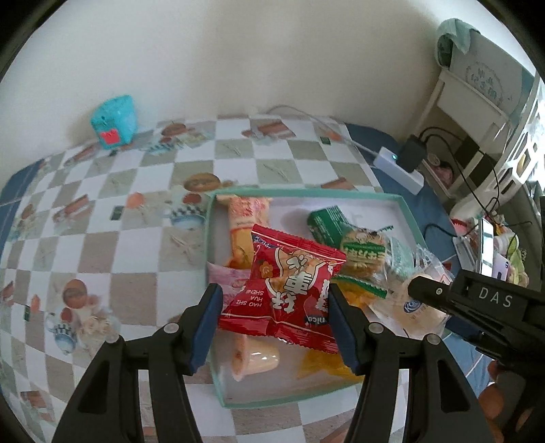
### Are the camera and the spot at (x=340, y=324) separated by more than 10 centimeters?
no

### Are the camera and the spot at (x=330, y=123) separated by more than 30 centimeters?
yes

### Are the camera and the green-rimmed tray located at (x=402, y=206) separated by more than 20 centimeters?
yes

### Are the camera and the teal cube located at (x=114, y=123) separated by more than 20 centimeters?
yes

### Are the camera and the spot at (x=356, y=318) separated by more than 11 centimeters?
no

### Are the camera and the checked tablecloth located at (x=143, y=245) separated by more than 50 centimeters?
no

